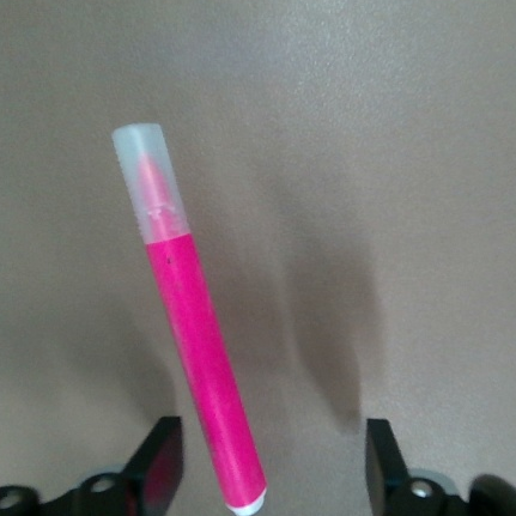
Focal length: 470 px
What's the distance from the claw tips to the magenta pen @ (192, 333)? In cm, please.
5.1 cm.
